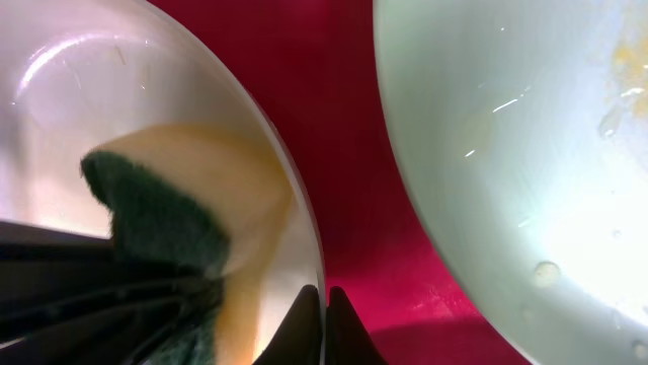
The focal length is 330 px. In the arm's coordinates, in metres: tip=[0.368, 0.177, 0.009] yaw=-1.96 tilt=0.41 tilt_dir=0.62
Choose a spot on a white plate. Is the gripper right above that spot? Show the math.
White plate: at (108, 72)
Spot straight below the gripper: (339, 272)
Gap right in the picture ≈ -0.086 m
Gap up in the picture ≈ 0.068 m
Picture right, in the arm's axes = (cos(yaw), sin(yaw)) = (cos(-1.96), sin(-1.96)) = (-0.379, -0.925)
Picture up, in the arm's axes = (-sin(yaw), cos(yaw)) = (0.925, -0.379)
Move = gap right * picture right + gap up * picture up = -0.086 * (-0.379, -0.925) + 0.068 * (0.925, -0.379) = (0.095, 0.054) m
Target = tip + move = (0.368, 0.177) + (0.095, 0.054) = (0.463, 0.231) m
Length of the move = sqrt(0.095^2 + 0.054^2) = 0.109 m
Lined up (within 0.02 m)? 0.109 >= 0.02, so no
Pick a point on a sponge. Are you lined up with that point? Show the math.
Sponge: at (189, 186)
Spot straight below the gripper: (339, 272)
Gap right in the picture ≈ -0.041 m
Gap up in the picture ≈ 0.032 m
Picture right, in the arm's axes = (cos(yaw), sin(yaw)) = (cos(-1.96), sin(-1.96)) = (-0.379, -0.925)
Picture up, in the arm's axes = (-sin(yaw), cos(yaw)) = (0.925, -0.379)
Move = gap right * picture right + gap up * picture up = -0.041 * (-0.379, -0.925) + 0.032 * (0.925, -0.379) = (0.045, 0.026) m
Target = tip + move = (0.368, 0.177) + (0.045, 0.026) = (0.413, 0.203) m
Length of the move = sqrt(0.045^2 + 0.026^2) = 0.052 m
Lined up (within 0.02 m)? 0.052 >= 0.02, so no
